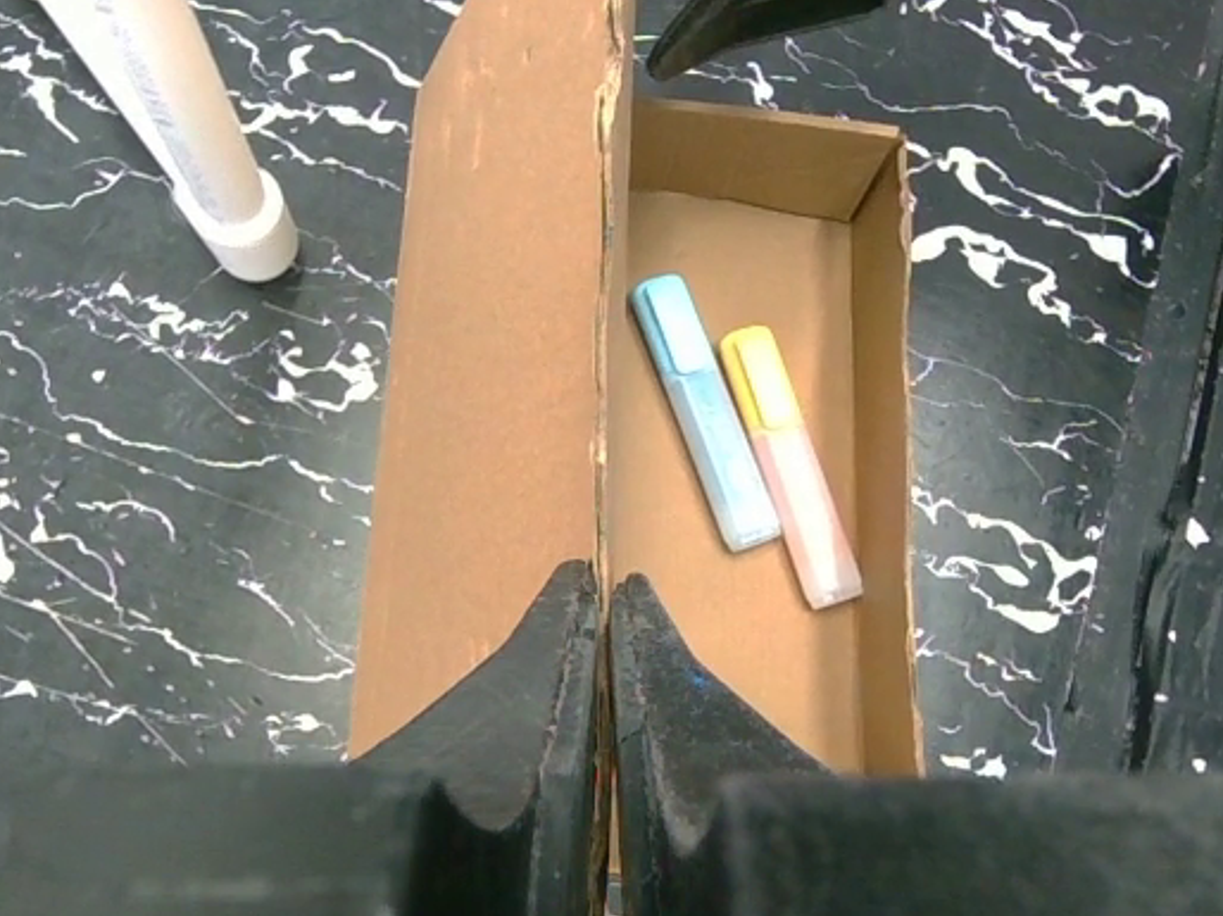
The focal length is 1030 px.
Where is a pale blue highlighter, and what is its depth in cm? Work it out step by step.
Position in the image: (662, 300)
Edge pixels: (653, 279), (756, 543)
Apparent size = √((756 - 653)² + (543 - 279)²) = 283 px
True size ≈ 11.5 cm
Distance from the camera = focal length × true size / apparent size = 1030 × 11.5 / 283 = 41.9 cm
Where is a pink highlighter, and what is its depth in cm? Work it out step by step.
Position in the image: (760, 384)
Edge pixels: (741, 328), (837, 602)
Apparent size = √((837 - 741)² + (602 - 328)²) = 290 px
True size ≈ 11.7 cm
Distance from the camera = focal length × true size / apparent size = 1030 × 11.7 / 290 = 41.6 cm
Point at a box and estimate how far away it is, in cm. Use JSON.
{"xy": [584, 191], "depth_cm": 16.0}
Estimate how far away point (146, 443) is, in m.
0.405
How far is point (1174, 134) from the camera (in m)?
0.490
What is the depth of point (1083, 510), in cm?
43.8
